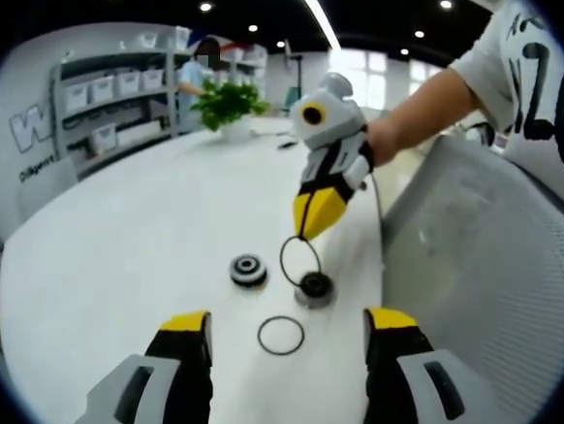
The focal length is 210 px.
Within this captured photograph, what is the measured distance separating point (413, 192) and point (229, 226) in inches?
12.21

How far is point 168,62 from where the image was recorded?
1.675m

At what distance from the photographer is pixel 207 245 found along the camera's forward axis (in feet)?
0.933

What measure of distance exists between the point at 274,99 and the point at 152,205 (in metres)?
4.570

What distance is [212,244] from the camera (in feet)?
0.943

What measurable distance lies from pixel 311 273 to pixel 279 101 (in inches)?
185.41

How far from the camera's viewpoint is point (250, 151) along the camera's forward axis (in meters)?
0.731

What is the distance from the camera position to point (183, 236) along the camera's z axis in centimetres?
30.3

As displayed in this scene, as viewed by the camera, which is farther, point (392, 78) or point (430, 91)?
point (392, 78)

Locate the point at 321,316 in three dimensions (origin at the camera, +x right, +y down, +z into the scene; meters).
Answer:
(0.040, 0.107, 0.189)

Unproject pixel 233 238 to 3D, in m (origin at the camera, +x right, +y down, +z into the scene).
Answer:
(-0.073, 0.039, 0.301)

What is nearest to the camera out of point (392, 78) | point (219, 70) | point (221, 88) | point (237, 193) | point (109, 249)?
point (109, 249)

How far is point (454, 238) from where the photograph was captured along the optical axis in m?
0.182

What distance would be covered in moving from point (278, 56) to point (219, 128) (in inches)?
171.57

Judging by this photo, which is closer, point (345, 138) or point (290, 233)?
point (345, 138)

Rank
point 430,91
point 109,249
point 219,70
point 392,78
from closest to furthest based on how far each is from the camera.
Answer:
point 430,91 → point 109,249 → point 219,70 → point 392,78

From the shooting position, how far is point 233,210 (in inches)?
14.63

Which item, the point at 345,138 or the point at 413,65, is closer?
the point at 345,138

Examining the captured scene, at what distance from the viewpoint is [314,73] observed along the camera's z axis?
3.986 m

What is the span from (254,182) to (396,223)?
1.050 ft

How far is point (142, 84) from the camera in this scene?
1.538m

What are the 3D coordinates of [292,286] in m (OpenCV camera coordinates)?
(0.012, 0.085, 0.225)

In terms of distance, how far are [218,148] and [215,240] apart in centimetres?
61.4
